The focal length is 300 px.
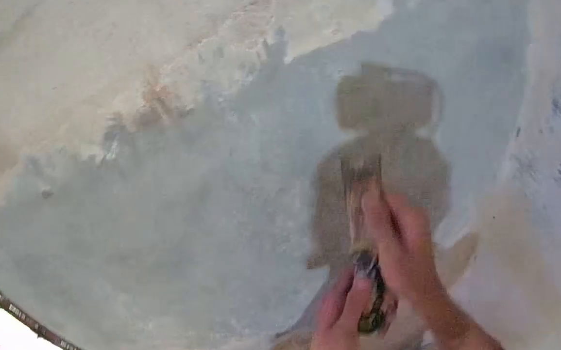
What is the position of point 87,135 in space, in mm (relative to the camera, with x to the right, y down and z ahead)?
(-166, -29, 216)

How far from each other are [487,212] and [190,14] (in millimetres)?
753

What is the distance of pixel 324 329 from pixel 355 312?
0.035 m

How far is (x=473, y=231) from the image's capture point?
2.081 ft

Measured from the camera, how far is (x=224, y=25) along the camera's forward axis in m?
0.211

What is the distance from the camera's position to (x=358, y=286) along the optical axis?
273 millimetres

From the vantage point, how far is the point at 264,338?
540mm

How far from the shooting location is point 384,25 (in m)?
0.257

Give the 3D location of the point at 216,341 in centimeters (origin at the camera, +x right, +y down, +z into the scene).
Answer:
(-11.8, 30.8, 47.7)

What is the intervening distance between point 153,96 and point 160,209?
11.7cm

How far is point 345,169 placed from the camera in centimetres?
27.5

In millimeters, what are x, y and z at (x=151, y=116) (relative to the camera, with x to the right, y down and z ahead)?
(-107, -46, 227)

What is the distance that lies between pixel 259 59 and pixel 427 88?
0.750 ft

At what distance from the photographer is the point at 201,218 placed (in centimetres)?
30.5

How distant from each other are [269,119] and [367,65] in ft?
0.375

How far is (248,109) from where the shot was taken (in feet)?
0.853

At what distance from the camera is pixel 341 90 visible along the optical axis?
0.284m
